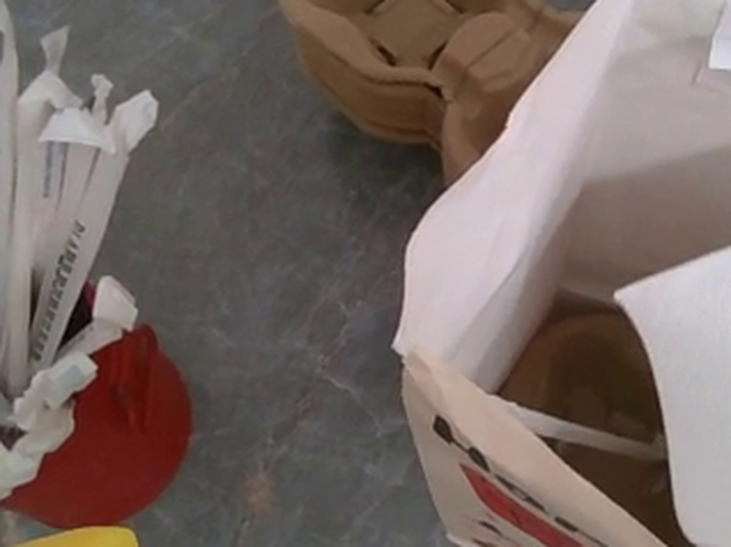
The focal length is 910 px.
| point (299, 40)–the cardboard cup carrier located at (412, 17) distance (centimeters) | 6.3 |
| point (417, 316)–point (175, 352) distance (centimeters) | 30.5 |
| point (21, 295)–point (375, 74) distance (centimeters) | 16.7 |
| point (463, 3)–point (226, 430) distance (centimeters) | 23.7 |
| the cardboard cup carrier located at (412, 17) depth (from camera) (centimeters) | 44.6 |
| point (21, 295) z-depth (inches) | 13.7 |
